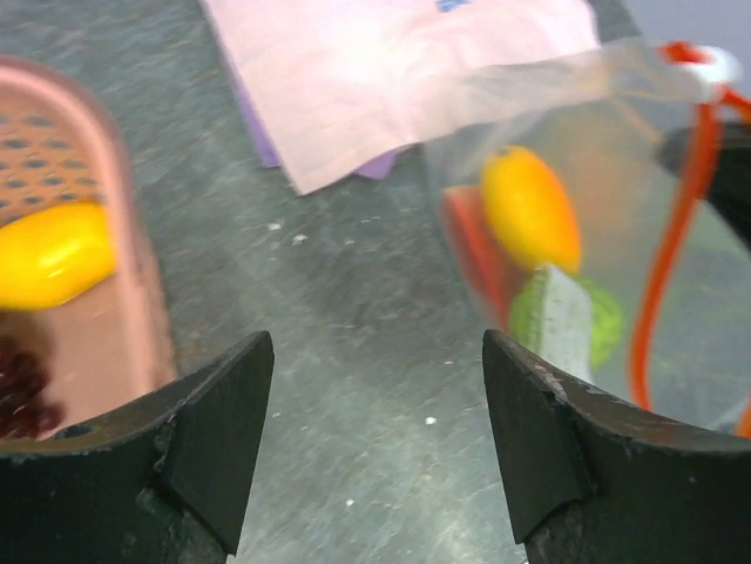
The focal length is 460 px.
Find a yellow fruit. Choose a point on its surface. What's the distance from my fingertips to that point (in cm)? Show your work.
Where the fingertips would meet: at (375, 340), depth ≈ 14.9 cm
Yellow fruit: at (55, 252), depth ≈ 31.0 cm
Forward = object depth − fingertip depth = 31.0 − 14.9 = 16.1 cm
Right of the fingertips ≈ -22.2 cm
Down from the fingertips ≈ -3.9 cm
Total distance = √(forward² + right² + down²) = √(16.1² + (-22.2)² + (-3.9)²) = 27.7 cm
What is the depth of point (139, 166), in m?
0.40
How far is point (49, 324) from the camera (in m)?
0.35
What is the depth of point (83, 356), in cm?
35.4
